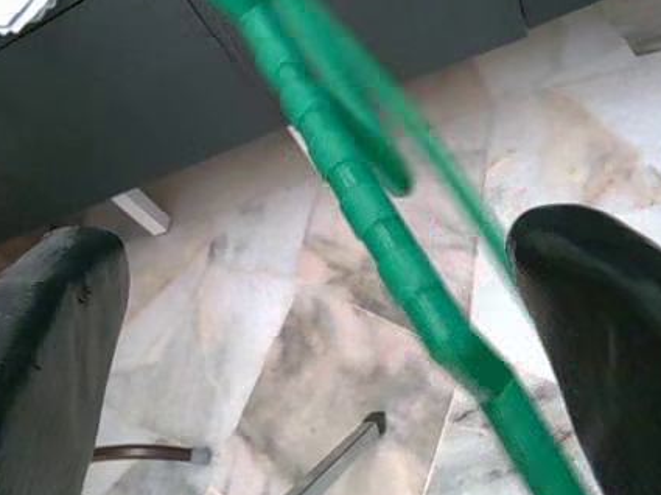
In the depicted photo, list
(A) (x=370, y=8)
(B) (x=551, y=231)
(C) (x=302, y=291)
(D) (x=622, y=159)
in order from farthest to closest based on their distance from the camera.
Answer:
(C) (x=302, y=291)
(D) (x=622, y=159)
(A) (x=370, y=8)
(B) (x=551, y=231)

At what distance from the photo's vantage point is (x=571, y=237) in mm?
86

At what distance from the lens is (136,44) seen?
2.730 feet

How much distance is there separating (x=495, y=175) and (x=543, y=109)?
14.2cm

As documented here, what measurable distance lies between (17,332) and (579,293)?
2.64 inches

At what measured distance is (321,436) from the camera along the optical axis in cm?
91.5

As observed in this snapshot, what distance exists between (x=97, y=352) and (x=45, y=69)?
887mm

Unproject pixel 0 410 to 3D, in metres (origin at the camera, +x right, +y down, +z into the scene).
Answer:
(-0.031, 0.015, 0.059)

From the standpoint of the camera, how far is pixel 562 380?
92mm

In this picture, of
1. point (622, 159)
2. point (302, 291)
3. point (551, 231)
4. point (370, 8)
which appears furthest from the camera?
point (302, 291)

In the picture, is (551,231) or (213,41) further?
(213,41)

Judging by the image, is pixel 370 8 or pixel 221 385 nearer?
pixel 370 8

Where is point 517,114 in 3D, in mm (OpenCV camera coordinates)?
(309, -221, 1072)

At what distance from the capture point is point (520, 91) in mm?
1098

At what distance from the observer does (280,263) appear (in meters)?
1.123

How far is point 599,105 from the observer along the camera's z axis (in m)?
1.008

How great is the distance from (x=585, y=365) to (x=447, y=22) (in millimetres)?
810

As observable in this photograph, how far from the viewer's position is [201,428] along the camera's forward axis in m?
1.009

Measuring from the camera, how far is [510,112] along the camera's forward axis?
1.081 m

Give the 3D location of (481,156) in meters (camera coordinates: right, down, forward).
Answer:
(0.246, -0.149, 1.058)

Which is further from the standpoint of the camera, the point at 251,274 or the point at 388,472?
the point at 251,274

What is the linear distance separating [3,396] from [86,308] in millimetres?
22

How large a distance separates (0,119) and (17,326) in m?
0.988
